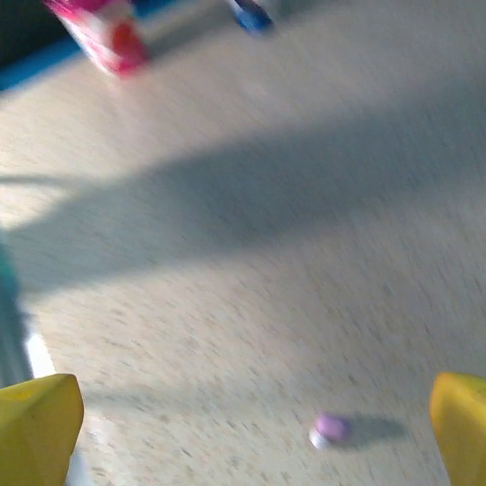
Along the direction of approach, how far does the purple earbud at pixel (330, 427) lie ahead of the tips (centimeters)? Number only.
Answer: 11.2
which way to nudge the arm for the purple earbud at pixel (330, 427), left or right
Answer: right
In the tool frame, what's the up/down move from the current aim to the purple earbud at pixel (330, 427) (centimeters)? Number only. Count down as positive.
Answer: +14.9
